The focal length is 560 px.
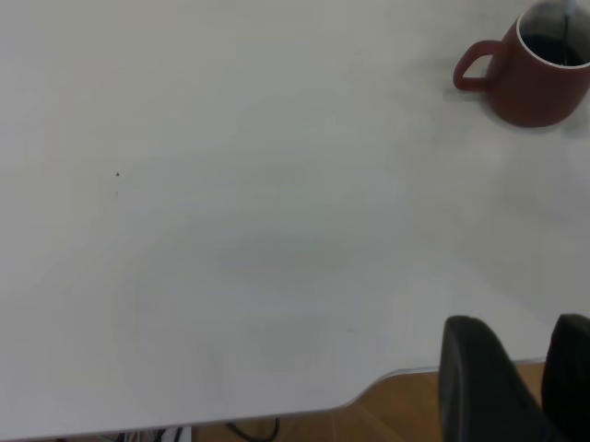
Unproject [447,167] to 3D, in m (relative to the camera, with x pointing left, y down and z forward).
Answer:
(-0.139, -0.058, 0.538)

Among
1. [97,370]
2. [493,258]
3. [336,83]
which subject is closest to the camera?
[97,370]

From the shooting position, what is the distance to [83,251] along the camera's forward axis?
0.505 meters

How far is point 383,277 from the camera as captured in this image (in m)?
0.491

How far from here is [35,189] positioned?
0.532m

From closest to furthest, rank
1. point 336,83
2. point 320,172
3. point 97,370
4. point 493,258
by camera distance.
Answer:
1. point 97,370
2. point 493,258
3. point 320,172
4. point 336,83

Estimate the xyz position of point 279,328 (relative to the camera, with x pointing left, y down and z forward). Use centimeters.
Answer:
(1.8, 8.5, 47.4)

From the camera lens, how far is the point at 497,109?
0.556 meters

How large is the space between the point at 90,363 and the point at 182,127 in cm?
23.7

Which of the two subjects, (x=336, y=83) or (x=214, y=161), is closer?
(x=214, y=161)

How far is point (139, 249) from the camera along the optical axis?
50.5 cm

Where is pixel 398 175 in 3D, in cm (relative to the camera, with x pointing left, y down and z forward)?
(-9.2, -5.0, 53.4)

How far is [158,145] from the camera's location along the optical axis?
0.551 meters

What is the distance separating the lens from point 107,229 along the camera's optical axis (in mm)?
514

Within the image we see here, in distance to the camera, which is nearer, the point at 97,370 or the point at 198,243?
the point at 97,370

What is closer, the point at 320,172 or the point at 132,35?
the point at 320,172

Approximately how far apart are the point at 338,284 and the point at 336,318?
0.100 feet

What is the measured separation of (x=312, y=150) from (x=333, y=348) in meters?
0.193

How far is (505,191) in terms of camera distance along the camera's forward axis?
0.526 meters

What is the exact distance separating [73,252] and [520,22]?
44.2 centimetres

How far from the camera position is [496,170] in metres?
0.535

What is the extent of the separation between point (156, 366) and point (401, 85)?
1.182 ft

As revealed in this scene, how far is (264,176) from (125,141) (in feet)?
0.464
